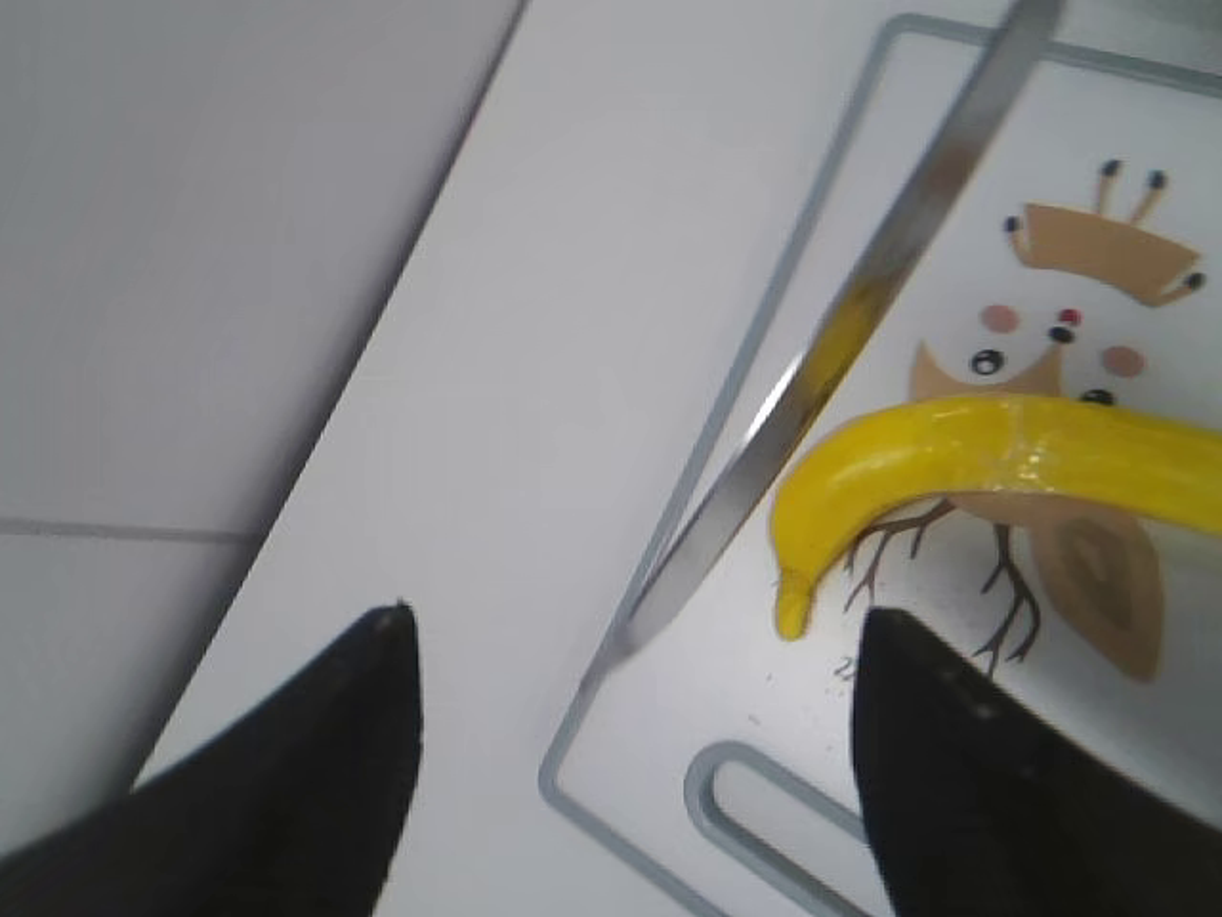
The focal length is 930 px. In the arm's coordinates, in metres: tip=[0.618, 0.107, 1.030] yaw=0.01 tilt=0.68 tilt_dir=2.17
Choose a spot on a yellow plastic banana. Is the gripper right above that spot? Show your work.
Yellow plastic banana: pixel (974, 444)
Where the gripper would land: (902, 644)
Offset right in the picture ≈ 0.031 m
Offset up in the picture ≈ 0.068 m
Picture right, in the arm's axes = (cos(yaw), sin(yaw)) = (cos(0.01), sin(0.01)) = (1.000, 0.010)
Picture up, in the arm's axes = (-sin(yaw), cos(yaw)) = (-0.010, 1.000)
Move = offset right × picture right + offset up × picture up = 0.031 × (1.000, 0.010) + 0.068 × (-0.010, 1.000) = (0.030, 0.068) m
New position = tip + move = (0.618, 0.107) + (0.030, 0.068) = (0.648, 0.175) m
Distance to move = √(0.030² + 0.068²) = 0.074 m
Lined up (within 0.02 m)? 0.074 ≥ 0.02, so no
